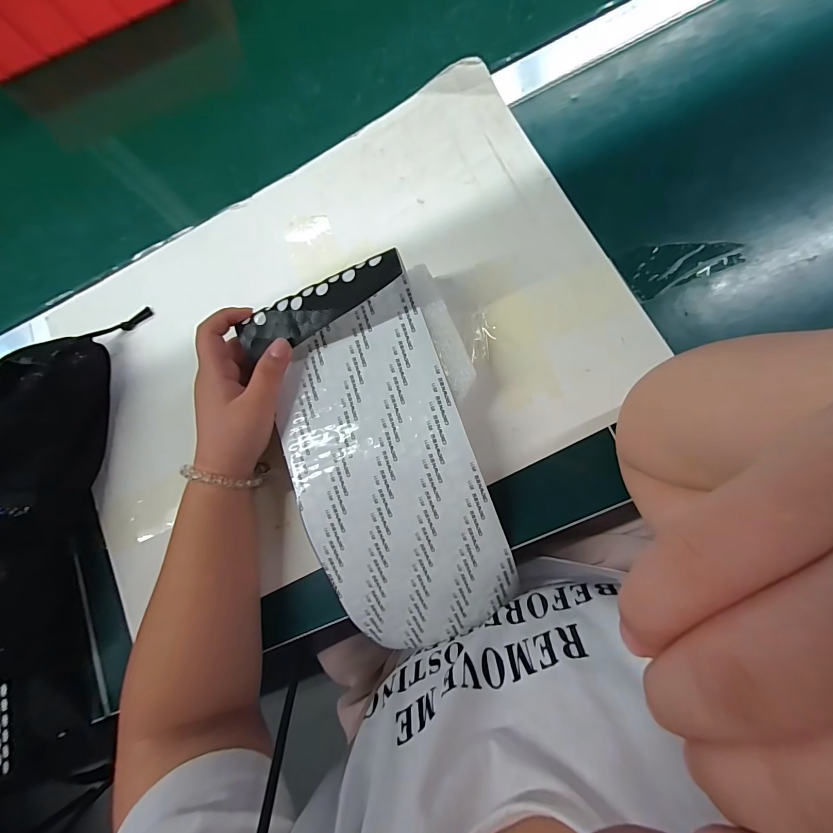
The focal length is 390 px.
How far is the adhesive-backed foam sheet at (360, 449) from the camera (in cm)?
29.3
